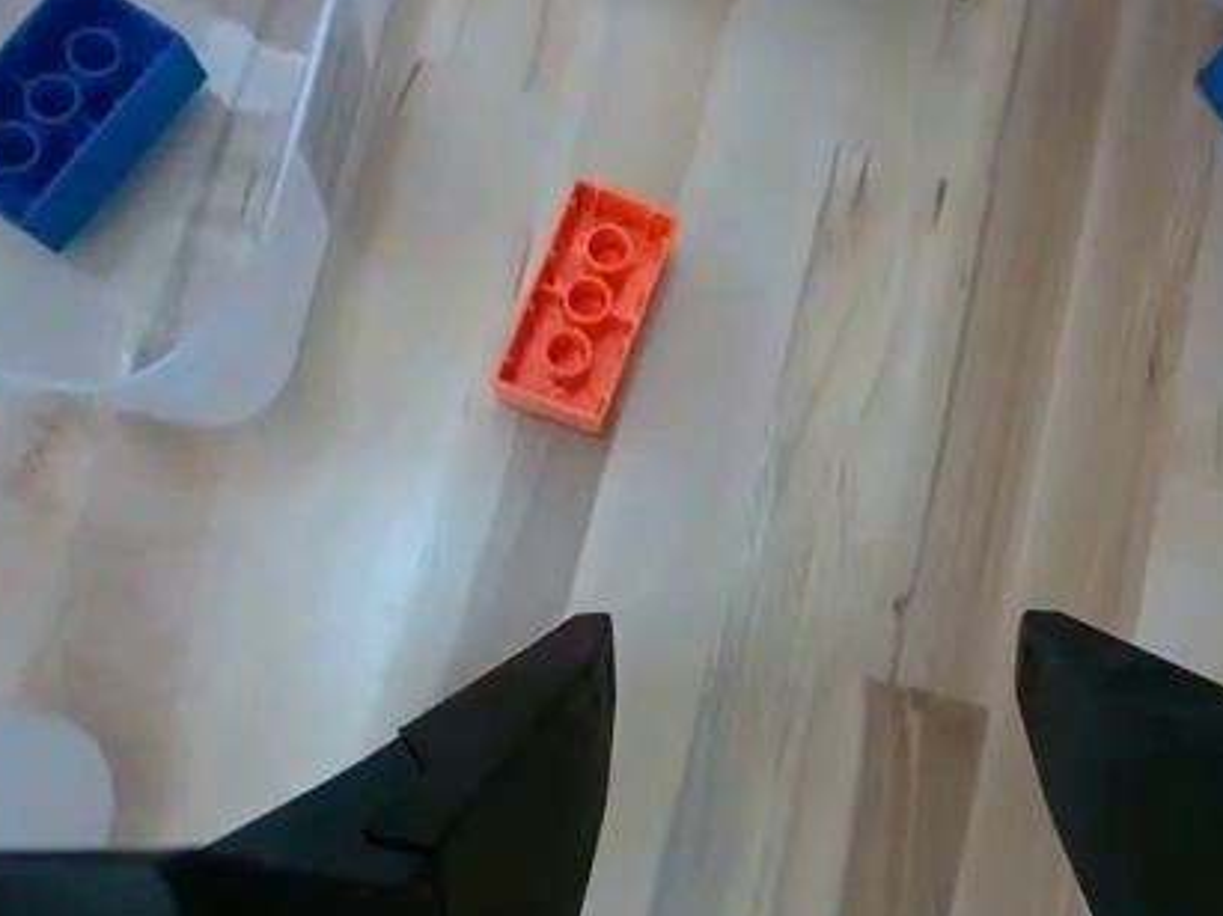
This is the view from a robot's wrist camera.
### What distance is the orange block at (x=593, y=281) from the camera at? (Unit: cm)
27

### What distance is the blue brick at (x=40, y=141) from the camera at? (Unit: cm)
24

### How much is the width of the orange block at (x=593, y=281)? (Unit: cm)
3

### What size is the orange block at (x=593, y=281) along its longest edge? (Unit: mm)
67

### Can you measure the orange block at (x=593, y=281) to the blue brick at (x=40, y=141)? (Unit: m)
0.14

